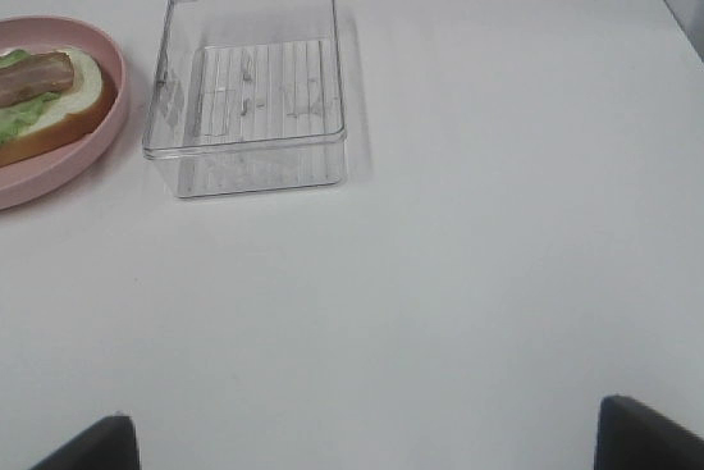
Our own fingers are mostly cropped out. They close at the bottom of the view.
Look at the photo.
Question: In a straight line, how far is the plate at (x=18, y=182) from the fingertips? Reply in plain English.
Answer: From the end effector fingertips to the plate at (x=18, y=182) it is 0.397 m.

